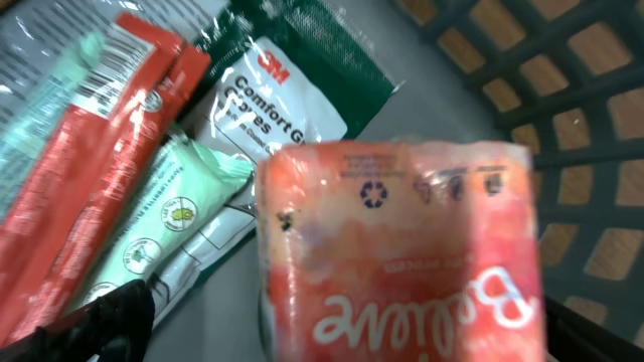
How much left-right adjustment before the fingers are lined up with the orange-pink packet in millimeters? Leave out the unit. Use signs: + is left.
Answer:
-15
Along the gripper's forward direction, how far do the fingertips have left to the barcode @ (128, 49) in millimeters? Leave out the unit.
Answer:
50
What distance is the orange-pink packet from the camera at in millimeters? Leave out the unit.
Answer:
58
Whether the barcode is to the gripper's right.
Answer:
No
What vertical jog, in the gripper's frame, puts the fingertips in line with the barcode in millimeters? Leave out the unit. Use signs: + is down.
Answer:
-64
